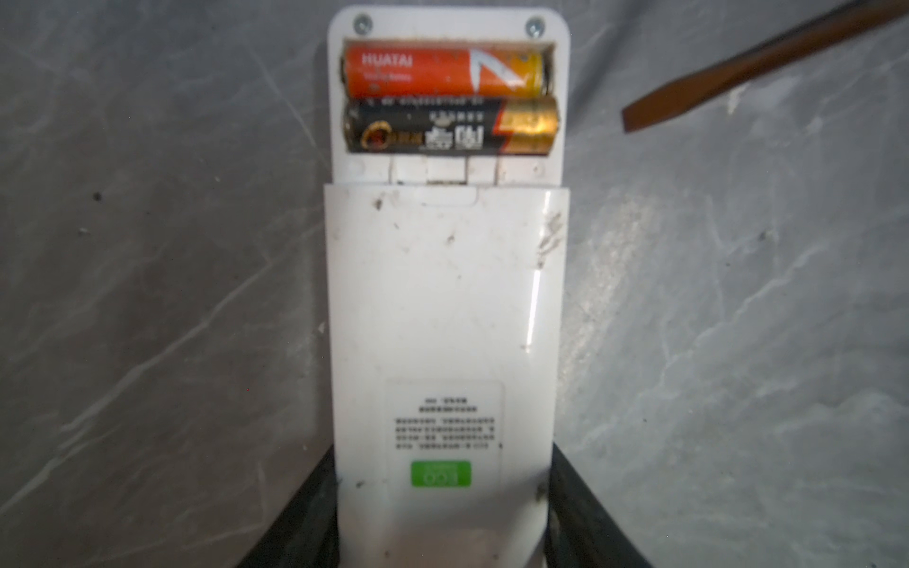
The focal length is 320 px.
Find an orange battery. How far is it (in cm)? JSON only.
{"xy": [383, 69], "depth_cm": 6.8}
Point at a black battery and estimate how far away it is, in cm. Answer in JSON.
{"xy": [389, 125], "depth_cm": 6.9}
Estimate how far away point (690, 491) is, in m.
0.098
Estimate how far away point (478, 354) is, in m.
0.075
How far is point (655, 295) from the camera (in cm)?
8.9
